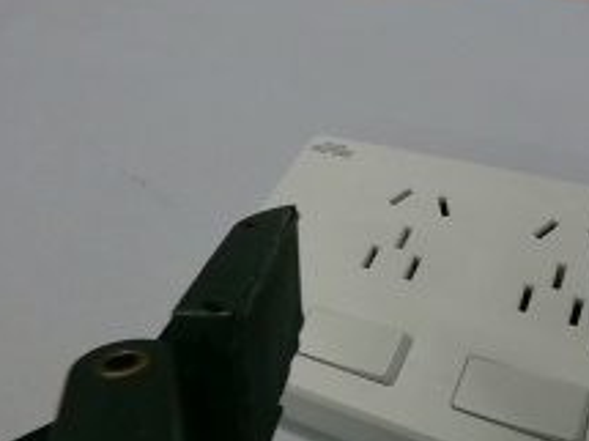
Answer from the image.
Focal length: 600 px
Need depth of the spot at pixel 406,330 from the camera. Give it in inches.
The depth is 5.8 in.

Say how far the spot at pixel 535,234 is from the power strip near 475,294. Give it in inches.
Approximately 1.0 in.

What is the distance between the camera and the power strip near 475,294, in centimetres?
The camera is 14.7 cm from the power strip near 475,294.

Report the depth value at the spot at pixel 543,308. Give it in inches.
Somewhere near 5.5 in.

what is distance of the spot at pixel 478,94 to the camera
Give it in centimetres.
Its depth is about 23.3 cm.

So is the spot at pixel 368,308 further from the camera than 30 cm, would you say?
No.

